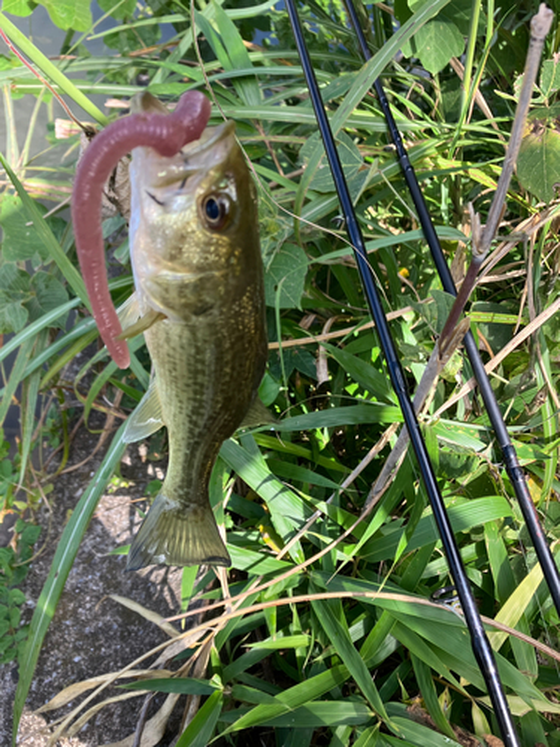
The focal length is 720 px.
gripper aperture needed for the largemouth bass? Measure in centimeters. Number only. Answer: 4.9
What's the physical length of the largemouth bass? Measure in centimeters. Number only. Answer: 15.4
Could you estimate how far the largemouth bass is from the camera? Measure in centimeters. Number only. Answer: 26.0
